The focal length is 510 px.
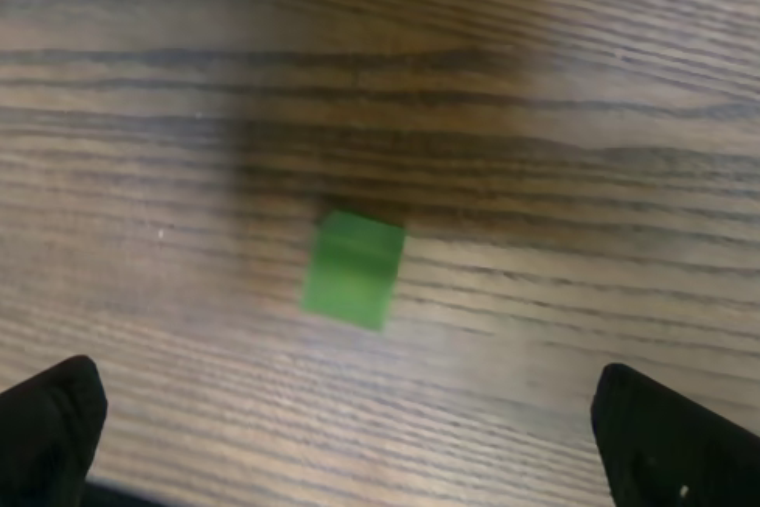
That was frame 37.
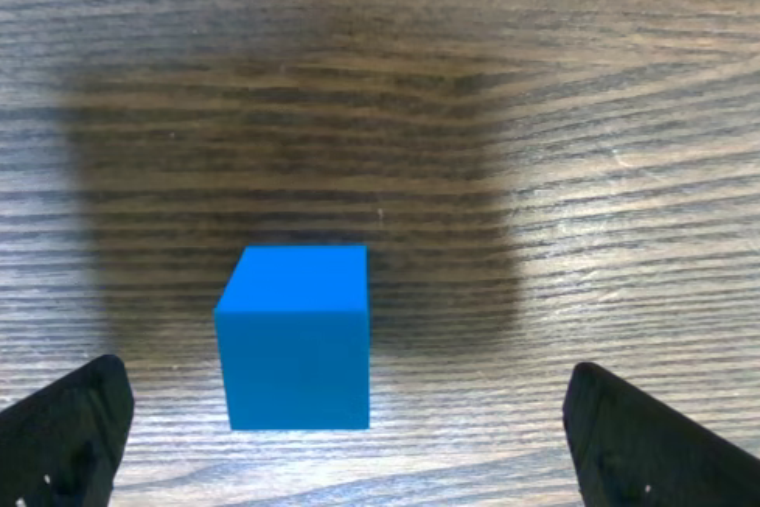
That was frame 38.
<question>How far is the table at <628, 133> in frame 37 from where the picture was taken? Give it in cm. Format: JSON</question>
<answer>{"estimate_cm": 14.9}</answer>
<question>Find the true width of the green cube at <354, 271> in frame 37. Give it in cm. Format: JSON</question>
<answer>{"estimate_cm": 2.5}</answer>
